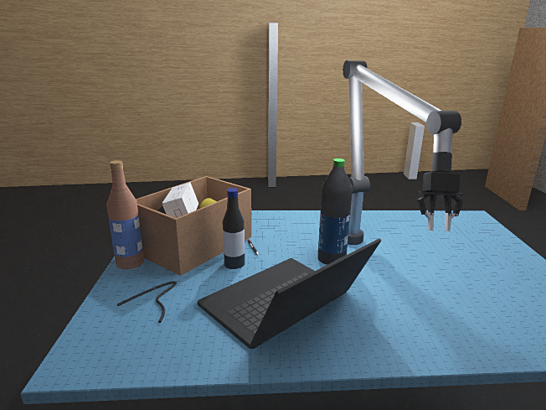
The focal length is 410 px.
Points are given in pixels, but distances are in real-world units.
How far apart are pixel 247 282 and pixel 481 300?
2.038ft

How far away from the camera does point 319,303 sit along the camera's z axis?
97.3cm

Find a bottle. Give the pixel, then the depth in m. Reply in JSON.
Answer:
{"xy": [124, 221], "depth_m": 1.129}

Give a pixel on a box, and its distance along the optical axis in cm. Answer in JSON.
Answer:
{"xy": [180, 200], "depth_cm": 115.7}

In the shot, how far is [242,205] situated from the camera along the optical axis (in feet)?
4.23

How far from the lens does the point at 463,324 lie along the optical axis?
3.112 ft

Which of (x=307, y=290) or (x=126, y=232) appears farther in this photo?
(x=126, y=232)

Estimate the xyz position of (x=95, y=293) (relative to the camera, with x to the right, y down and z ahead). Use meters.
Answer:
(-0.447, 0.225, 1.074)

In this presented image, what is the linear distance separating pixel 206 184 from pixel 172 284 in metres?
0.42

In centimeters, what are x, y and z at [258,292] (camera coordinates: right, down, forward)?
(-3.6, 22.4, 105.6)

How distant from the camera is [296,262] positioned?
3.908ft

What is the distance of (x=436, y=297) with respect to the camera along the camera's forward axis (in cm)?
105.0

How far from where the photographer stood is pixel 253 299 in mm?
1025

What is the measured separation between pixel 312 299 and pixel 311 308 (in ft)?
0.20

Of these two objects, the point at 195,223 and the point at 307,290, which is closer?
the point at 307,290

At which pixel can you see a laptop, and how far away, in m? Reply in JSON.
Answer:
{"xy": [289, 302], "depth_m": 0.819}

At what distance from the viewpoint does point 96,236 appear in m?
2.75

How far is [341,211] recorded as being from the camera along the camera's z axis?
3.722ft

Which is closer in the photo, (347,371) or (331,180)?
(347,371)

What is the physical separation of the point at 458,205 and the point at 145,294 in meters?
0.80
